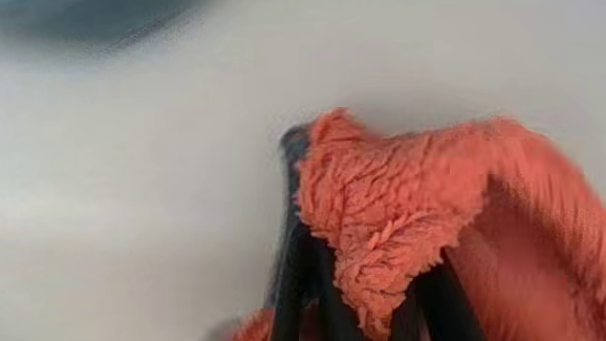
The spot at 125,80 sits 16 centimetres from the camera.
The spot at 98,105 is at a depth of 16 centimetres.
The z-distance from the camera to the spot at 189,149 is 16 centimetres.
